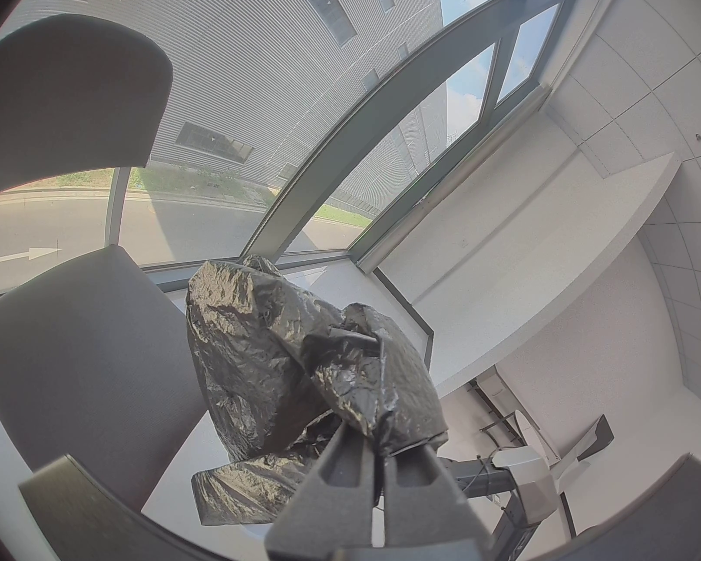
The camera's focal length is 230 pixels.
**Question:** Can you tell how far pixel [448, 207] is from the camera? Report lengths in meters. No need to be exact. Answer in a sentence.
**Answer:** The camera sees pixel [448, 207] at a depth of 2.33 meters.

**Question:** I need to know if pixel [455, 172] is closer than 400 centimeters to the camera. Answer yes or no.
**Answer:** yes

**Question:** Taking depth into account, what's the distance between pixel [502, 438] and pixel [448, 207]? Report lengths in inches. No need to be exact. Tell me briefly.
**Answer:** Straight-line distance, pixel [502, 438] to pixel [448, 207]: 109 inches.

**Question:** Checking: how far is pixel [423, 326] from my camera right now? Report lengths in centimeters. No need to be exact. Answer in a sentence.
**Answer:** Pixel [423, 326] is at a depth of 267 centimeters.

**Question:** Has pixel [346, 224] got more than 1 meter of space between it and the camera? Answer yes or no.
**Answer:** yes

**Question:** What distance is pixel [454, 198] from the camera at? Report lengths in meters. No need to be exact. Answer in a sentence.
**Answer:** The distance from the camera to pixel [454, 198] is 2.29 meters.

